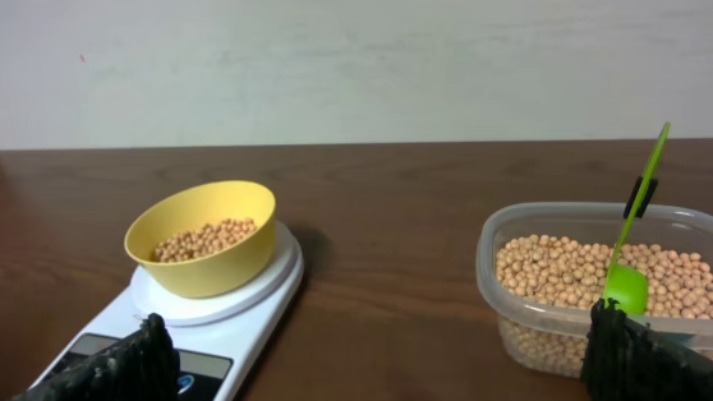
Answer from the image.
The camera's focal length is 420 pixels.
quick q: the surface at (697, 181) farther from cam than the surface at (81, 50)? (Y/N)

N

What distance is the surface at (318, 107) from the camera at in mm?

638 mm

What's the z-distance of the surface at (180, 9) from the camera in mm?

620 mm

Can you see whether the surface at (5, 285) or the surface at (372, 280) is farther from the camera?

the surface at (5, 285)

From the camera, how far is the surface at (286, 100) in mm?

647 mm

